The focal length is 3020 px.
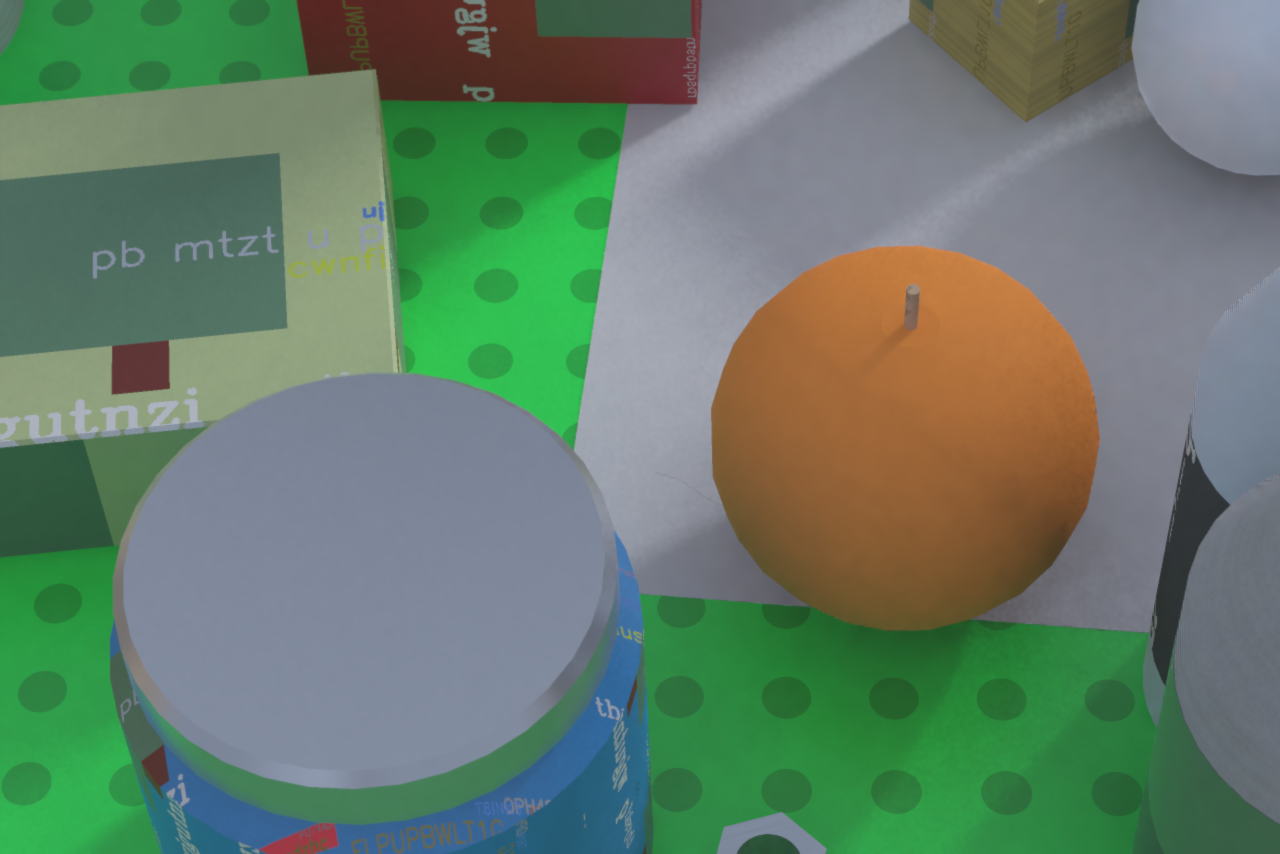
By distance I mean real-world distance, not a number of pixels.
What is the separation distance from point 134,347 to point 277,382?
30mm

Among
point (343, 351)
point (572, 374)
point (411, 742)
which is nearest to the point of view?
point (411, 742)

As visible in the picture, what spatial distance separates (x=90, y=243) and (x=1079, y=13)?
21.7cm

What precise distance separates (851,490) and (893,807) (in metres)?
0.065

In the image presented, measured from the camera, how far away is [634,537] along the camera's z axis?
1.988 feet

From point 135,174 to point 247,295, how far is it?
0.137 feet

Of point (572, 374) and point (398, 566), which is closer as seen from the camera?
point (398, 566)

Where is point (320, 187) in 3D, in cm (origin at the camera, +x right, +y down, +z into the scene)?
(-6.5, -4.9, 61.6)

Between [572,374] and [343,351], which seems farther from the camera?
[572,374]

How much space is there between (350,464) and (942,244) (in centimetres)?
19.4

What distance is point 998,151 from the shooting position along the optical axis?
666 mm

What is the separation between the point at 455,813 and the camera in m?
0.477

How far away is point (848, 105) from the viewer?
676 millimetres

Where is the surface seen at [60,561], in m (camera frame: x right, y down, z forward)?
(-0.116, 0.027, 0.607)

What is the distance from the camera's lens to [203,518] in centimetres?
49.3

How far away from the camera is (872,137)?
670 mm

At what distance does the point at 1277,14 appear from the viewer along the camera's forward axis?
0.617 meters

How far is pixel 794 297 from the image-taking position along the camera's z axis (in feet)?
1.849

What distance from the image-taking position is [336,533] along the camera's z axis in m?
0.491

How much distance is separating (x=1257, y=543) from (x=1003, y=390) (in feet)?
0.335

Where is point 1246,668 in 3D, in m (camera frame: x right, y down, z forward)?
(0.090, 0.036, 0.446)

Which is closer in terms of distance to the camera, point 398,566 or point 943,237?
point 398,566

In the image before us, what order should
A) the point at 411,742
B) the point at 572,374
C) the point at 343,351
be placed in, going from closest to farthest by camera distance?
1. the point at 411,742
2. the point at 343,351
3. the point at 572,374
